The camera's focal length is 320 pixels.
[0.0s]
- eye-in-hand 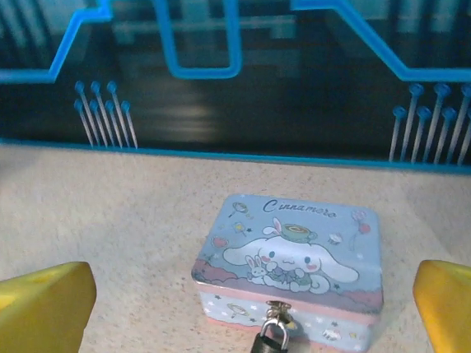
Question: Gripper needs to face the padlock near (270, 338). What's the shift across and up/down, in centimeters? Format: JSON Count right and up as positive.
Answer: {"right_cm": 1.8, "up_cm": -21.1}

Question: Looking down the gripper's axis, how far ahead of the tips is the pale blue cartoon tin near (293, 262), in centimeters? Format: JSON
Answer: {"answer_cm": 16.3}

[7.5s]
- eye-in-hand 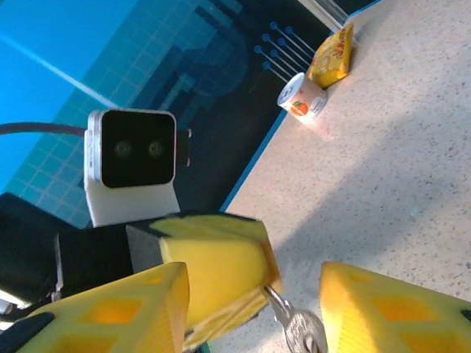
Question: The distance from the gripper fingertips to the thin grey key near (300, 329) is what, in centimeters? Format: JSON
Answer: {"answer_cm": 2.5}

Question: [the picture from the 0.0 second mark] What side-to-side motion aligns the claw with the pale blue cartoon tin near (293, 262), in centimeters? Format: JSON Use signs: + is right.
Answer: {"right_cm": 4.0}

